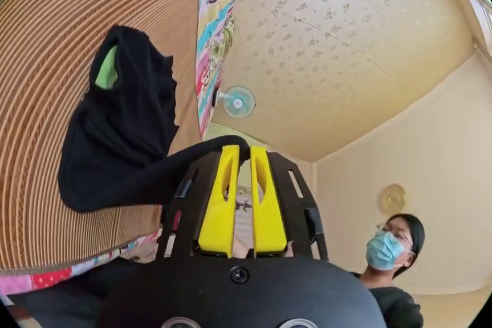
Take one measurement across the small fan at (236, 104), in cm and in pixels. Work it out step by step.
Real size: about 33.8 cm
Endpoints: (236, 86), (236, 117)
Size in pixels = 117 - 86 = 31 px
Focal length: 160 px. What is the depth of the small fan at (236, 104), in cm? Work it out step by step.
Distance = focal length * real size / size in pixels = 160 * 33.8 / 31 = 174.5 cm
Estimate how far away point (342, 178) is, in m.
2.527
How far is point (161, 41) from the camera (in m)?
0.362
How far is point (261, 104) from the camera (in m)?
2.097
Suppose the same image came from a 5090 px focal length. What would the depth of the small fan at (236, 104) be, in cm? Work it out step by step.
Distance = focal length * real size / size in pixels = 5090 * 33.8 / 31 = 5549.7 cm
